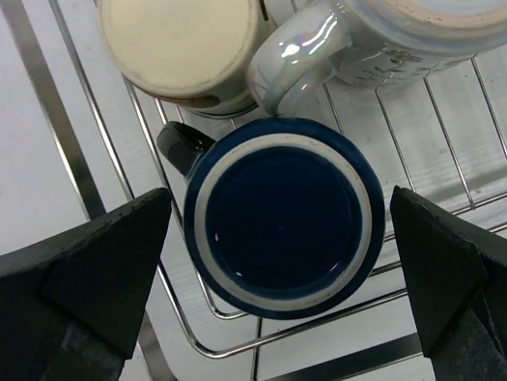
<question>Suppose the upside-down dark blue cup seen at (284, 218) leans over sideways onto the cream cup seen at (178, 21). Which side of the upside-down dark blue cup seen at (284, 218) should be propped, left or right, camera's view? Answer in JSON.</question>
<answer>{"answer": "left"}</answer>
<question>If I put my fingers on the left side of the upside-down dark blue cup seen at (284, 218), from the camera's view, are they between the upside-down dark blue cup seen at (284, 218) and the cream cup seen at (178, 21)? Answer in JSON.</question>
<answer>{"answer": "yes"}</answer>
